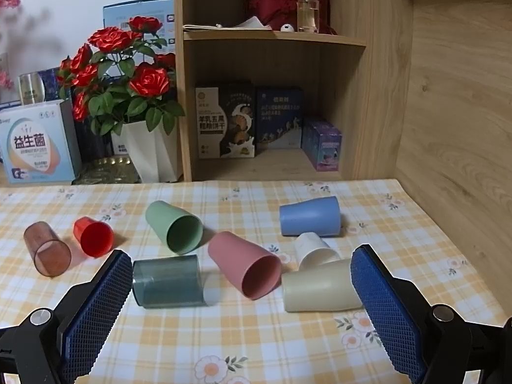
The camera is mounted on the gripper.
Question: In the real world, how wide is the pink cup at (244, 262), in cm? Round it. Just the number.
Answer: 6

Question: Checking: how far is the checked bench at (244, 363) from my camera right now, in cm? Round it. Just the number.
Answer: 31

Question: Give an estimate of the overall length of the pink cup at (244, 262). [cm] Round it. Just the number.
Answer: 12

Question: What's the range from the camera to the pink cup at (244, 262), in cm? Round it. Just the number.
Answer: 39

